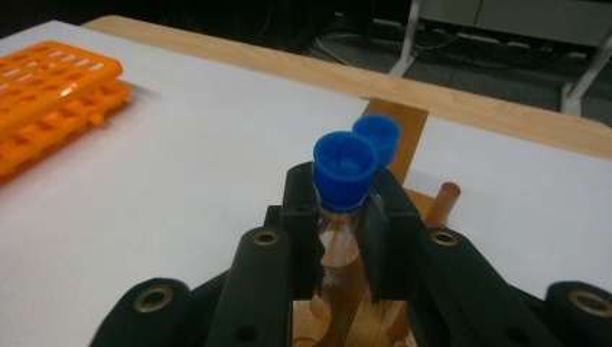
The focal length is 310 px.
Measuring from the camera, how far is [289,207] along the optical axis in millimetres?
79

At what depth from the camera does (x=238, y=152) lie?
287 millimetres

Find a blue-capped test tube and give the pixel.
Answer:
(345,169)

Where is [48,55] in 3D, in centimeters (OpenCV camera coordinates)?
(-27.6, -12.6, 33.5)

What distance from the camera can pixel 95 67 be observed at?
0.315 metres

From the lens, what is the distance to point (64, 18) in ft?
3.516

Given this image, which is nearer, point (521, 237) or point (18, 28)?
point (521, 237)

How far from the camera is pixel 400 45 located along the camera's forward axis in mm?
1827

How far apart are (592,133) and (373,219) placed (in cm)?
37.4

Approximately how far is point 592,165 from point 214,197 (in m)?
0.318

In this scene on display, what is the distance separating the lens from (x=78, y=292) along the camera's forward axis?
199 millimetres

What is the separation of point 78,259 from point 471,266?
24.7 centimetres

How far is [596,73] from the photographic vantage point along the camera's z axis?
124.6 centimetres

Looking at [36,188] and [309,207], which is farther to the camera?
[36,188]

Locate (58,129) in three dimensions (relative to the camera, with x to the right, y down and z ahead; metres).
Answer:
(-0.226, -0.040, 0.285)

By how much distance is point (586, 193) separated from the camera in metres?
0.245

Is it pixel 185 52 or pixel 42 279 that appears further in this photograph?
pixel 185 52

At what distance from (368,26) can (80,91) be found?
1.532 metres
